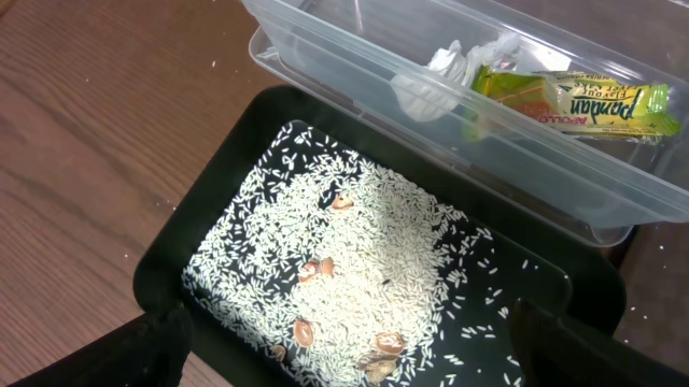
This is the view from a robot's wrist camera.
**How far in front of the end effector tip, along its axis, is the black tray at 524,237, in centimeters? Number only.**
13.0

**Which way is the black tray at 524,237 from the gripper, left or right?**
right

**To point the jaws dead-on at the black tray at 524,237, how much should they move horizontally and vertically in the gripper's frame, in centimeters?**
right by 12.2; down by 5.8

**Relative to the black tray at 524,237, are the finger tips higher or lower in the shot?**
lower

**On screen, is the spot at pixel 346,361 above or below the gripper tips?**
below

